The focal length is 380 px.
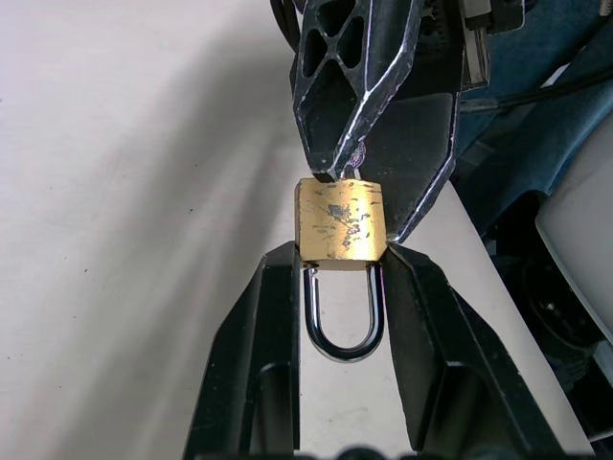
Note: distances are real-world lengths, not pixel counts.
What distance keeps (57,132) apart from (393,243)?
173 mm

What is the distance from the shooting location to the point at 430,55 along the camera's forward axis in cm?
11.9

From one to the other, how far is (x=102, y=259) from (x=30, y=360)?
1.78 inches

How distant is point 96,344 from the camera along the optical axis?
0.459 feet

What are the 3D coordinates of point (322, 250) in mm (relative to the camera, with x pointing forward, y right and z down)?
(88, 4, 4)

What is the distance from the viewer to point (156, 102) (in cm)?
21.8

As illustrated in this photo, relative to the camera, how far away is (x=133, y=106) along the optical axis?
20.9 centimetres

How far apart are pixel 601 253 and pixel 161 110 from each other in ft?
0.91

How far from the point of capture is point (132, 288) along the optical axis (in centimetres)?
15.7

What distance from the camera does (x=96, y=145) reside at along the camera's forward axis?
0.19 meters

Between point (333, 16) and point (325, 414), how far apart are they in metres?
0.15

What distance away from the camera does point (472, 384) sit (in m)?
0.06

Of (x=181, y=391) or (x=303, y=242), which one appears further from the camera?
(x=181, y=391)

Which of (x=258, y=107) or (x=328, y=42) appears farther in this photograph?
(x=258, y=107)

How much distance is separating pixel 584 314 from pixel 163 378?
274 millimetres

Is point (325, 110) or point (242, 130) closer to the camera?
point (325, 110)

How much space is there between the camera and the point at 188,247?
17.7 centimetres

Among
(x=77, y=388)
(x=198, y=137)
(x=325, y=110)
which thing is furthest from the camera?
(x=198, y=137)

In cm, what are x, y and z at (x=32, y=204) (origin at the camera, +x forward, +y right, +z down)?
(15.7, -11.5, -1.2)

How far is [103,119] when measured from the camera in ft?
0.64

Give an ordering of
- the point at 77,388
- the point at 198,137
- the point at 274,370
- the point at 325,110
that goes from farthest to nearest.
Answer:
the point at 198,137, the point at 77,388, the point at 325,110, the point at 274,370

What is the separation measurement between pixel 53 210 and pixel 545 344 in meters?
0.34

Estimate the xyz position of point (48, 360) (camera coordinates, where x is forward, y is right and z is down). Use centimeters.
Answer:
(13.1, -9.1, 4.5)
